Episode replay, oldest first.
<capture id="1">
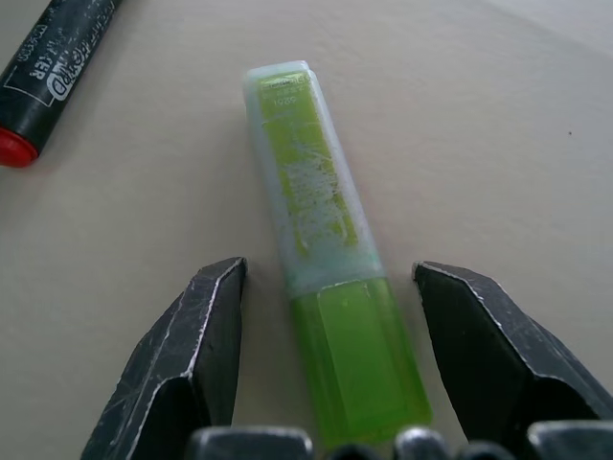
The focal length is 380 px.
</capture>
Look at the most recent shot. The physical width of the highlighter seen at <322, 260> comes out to 2.4 cm.
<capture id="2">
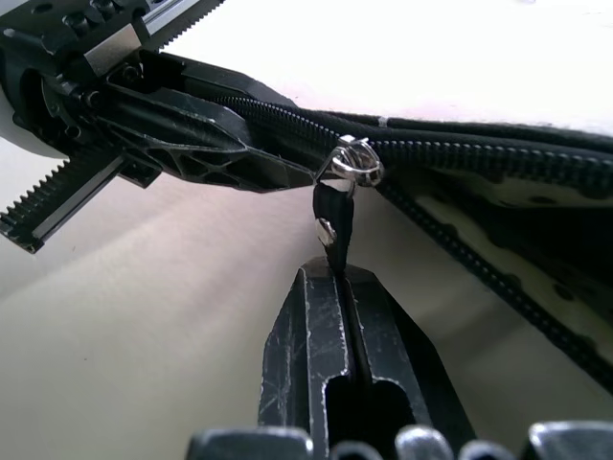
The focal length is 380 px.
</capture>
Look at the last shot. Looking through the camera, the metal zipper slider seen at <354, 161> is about 7.0 cm away.
